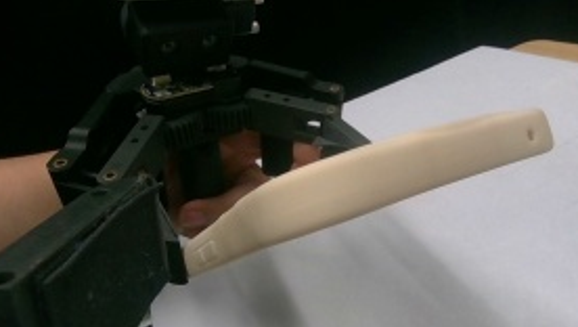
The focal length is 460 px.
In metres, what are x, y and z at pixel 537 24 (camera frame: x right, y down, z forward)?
(0.805, -0.455, 1.396)

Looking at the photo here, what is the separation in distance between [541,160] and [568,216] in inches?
3.03

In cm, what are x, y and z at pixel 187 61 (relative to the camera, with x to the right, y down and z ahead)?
(-4.7, -4.8, 22.4)

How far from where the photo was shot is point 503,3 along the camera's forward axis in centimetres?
141.8

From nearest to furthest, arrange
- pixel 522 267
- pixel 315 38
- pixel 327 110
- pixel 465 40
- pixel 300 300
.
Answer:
1. pixel 327 110
2. pixel 522 267
3. pixel 300 300
4. pixel 315 38
5. pixel 465 40

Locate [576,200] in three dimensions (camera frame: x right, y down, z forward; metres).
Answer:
(0.196, 0.025, 0.286)

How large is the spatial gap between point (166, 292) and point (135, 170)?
0.574ft

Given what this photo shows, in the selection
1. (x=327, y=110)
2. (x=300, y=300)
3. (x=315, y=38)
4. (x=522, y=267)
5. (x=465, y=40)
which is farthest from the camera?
(x=465, y=40)

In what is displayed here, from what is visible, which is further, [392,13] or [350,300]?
[392,13]

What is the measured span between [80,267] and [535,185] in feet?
1.063

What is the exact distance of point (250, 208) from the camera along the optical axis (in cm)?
8.4

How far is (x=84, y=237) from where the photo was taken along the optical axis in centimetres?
7.2

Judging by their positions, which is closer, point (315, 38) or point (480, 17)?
point (315, 38)

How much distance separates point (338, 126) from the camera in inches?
8.16

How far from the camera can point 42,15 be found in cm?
100.4

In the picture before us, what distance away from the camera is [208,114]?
0.228m

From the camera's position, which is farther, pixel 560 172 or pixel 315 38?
pixel 315 38

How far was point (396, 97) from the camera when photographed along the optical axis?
0.540 meters

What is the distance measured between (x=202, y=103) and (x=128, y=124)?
34mm

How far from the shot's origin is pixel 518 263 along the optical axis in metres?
0.256

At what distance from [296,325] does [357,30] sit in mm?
1143

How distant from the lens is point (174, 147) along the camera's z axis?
0.727ft

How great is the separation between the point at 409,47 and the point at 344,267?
1.212 metres
